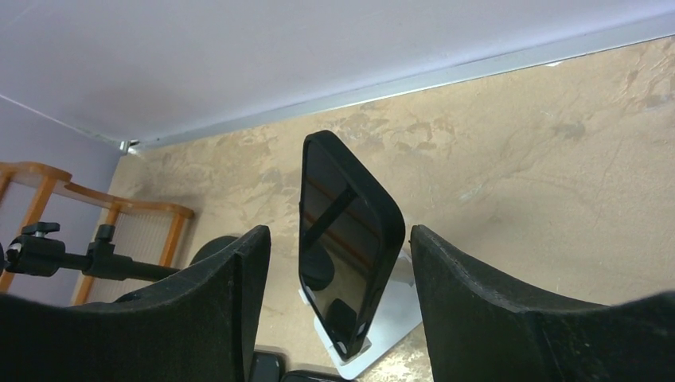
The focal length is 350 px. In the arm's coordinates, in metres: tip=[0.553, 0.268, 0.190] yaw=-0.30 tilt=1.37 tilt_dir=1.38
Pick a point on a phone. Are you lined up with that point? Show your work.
Phone: pixel (350, 223)
Spot straight below the gripper: (354, 240)
Gap right in the image ≈ 0.000 m
Gap up in the image ≈ 0.008 m
Image right, in the arm's axes = (cos(yaw), sin(yaw)) = (cos(-0.30), sin(-0.30)) = (0.955, -0.296)
Image up, in the arm's axes = (-sin(yaw), cos(yaw)) = (0.296, 0.955)
Move = gap right × image right + gap up × image up = 0.000 × (0.955, -0.296) + 0.008 × (0.296, 0.955) = (0.002, 0.008) m
Goal = tip + move = (0.553, 0.268) + (0.002, 0.008) = (0.555, 0.276) m
Length of the move = √(0.002² + 0.008²) = 0.008 m
Lined up (within 0.02 m)? 0.008 < 0.02, so yes
